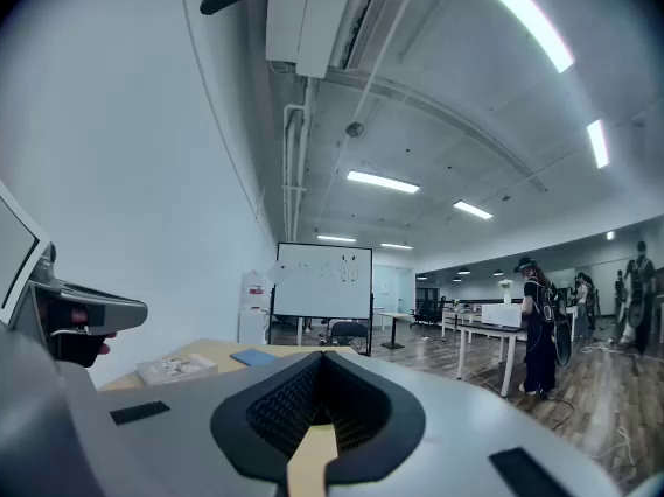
Q1. I'm curious how wide the whiteboard seen at [324, 282] is. Measure in cm.
A1. Around 119 centimeters.

Q2. the depth at the whiteboard seen at [324, 282]? Measure in cm.
A2. Around 210 centimeters.

